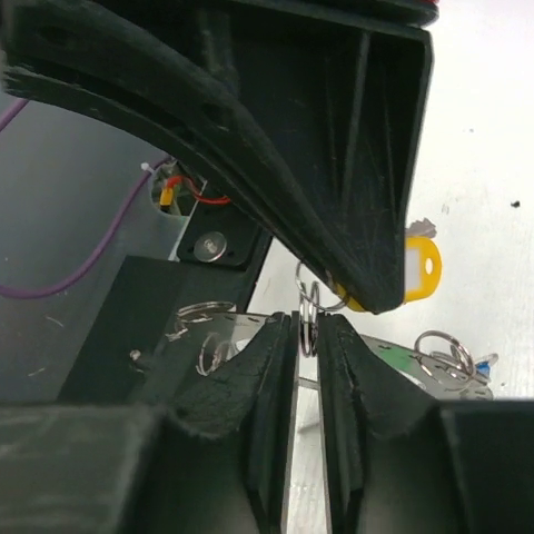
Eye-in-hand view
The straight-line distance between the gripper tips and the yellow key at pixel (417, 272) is 43 mm.
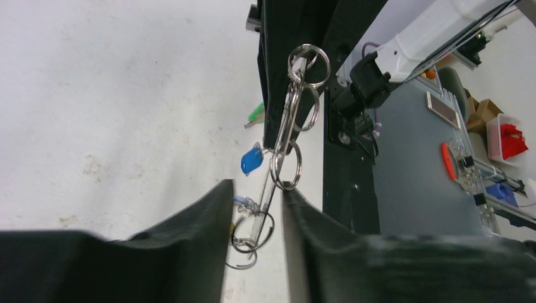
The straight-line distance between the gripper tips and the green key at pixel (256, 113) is 355 mm.
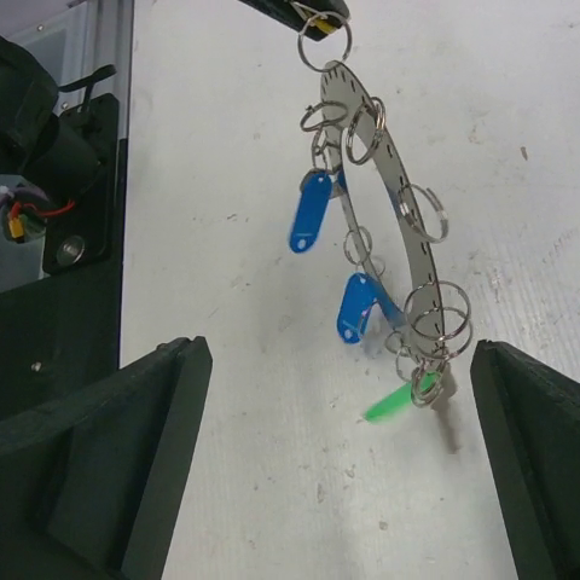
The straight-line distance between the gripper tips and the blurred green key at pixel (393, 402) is 201 mm.
